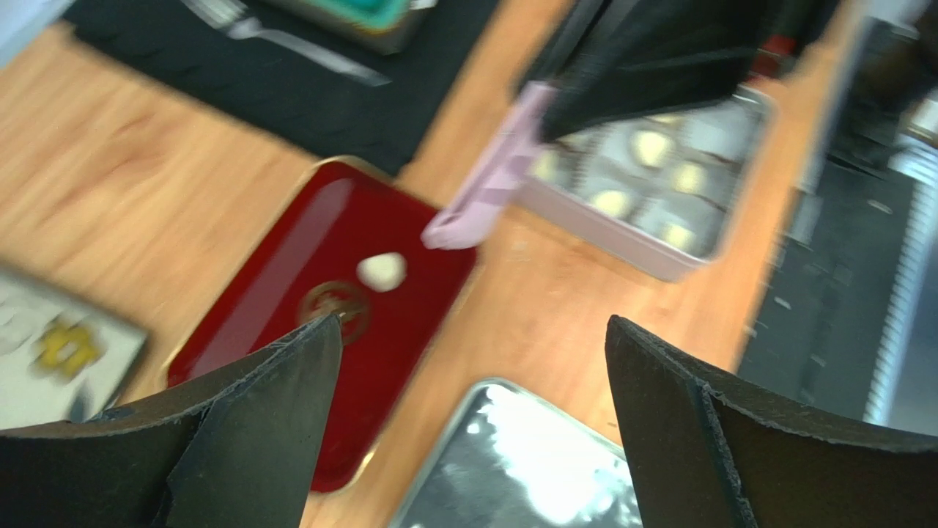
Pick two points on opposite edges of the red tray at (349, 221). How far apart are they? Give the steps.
True size ≈ 16.2 cm
Opposite edges: (248, 258), (410, 376)
Apparent size = sqrt((410 - 248)^2 + (376 - 258)^2) = 200 px
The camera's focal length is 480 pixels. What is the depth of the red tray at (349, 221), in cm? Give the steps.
Distance = focal length * true size / apparent size = 480 * 16.2 / 200 = 38.9 cm
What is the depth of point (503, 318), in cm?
40.0
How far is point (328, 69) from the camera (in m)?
0.444
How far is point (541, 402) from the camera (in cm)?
37.6
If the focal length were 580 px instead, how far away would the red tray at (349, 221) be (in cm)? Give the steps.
Distance = focal length * true size / apparent size = 580 * 16.2 / 200 = 47.0 cm
